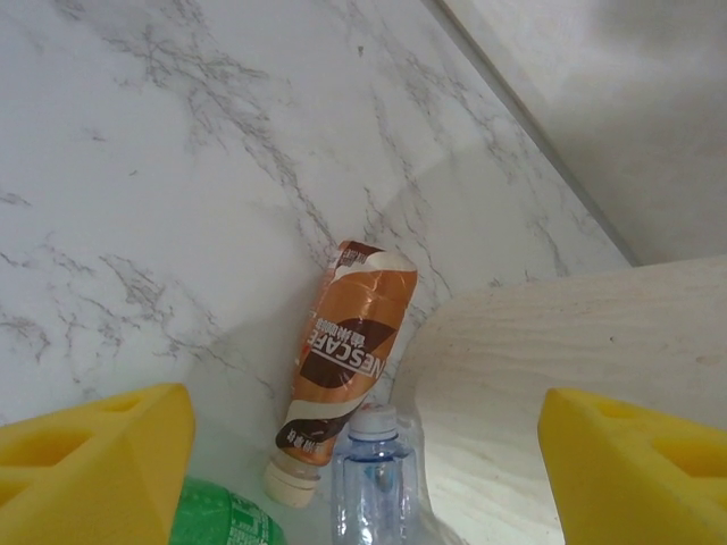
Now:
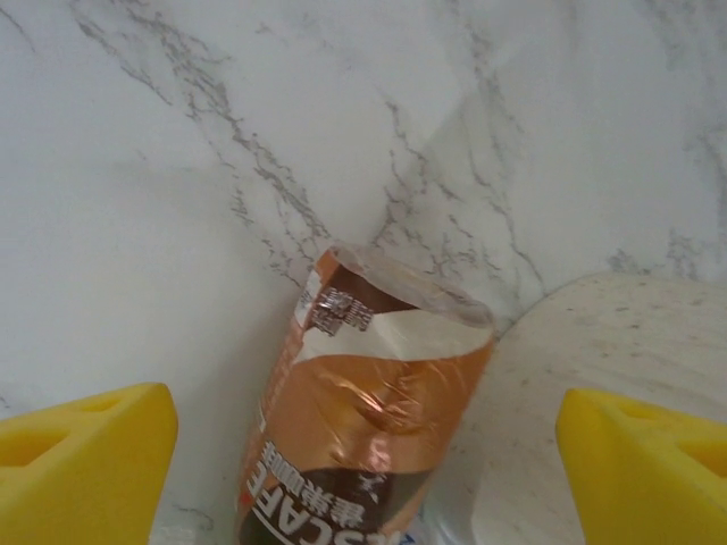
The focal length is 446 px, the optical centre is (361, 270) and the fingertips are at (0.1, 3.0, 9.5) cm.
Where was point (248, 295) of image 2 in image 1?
[300, 269]
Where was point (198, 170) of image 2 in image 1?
[282, 208]
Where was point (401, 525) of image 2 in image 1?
[379, 356]
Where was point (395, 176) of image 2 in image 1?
[368, 222]
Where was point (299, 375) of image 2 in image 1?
[334, 286]
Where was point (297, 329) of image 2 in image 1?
[331, 271]
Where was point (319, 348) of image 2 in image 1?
[344, 272]
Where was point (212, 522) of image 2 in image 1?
[274, 394]
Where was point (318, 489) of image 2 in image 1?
[345, 329]
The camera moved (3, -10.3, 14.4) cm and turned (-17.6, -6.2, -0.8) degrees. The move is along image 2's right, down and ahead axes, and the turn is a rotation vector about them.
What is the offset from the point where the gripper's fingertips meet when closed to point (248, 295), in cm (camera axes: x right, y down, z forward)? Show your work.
Same point in image 1: (300, 269)
Lens distortion: small
Without the rotation = (300, 269) rotated by (17.6, 6.2, 0.8) degrees = (348, 127)
Shift in y = 127 - 295 = -168 px
Pixels from centre = 127 - 270 = -143 px
Depth = (focal length * move down - pixels from centre * move ahead) / shift = (446 * (-10.3) - (-143) * 14.4) / (-168) = (-4593.8 - (-2059.2)) / (-168) = -2534.6 / (-168) = 15.1 cm
Right of the camera = (x - centre x) * depth / focal length = (248 - 361) * 15.1 / 446 = -3.8 cm
Down from the camera = (y - centre y) * depth / focal length = (295 - 270) * 15.1 / 446 = 0.8 cm
Offset = (right, down, depth) - fingertips = (-3.8, 0.8, 15.1) - (0.1, 3.0, 9.5) = (-3.9, -2.2, 5.6) cm
Would the fingertips close on that exact spot? no
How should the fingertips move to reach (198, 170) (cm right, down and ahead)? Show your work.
Same point in image 1: (282, 208)
Lens distortion: small
Without the rotation = (282, 208) rotated by (17.6, 6.2, 0.8) degrees = (328, 58)
Shift in x = 328 - 198 = 130 px
Pixels from centre = 328 - 361 = -33 px
Depth = (focal length * move right - pixels from centre * move ahead) / shift = (446 * 3 - (-33) * 14.4) / 130 = (1338 - (-475.2)) / 130 = 1813.2 / 130 = 13.9 cm
Right of the camera = (x - centre x) * depth / focal length = (198 - 361) * 13.9 / 446 = -5.1 cm
Down from the camera = (y - centre y) * depth / focal length = (170 - 270) * 13.9 / 446 = -3.1 cm
Offset = (right, down, depth) - fingertips = (-5.1, -3.1, 13.9) - (0.1, 3.0, 9.5) = (-5.2, -6.1, 4.4) cm
Would the fingertips close on that exact spot? no
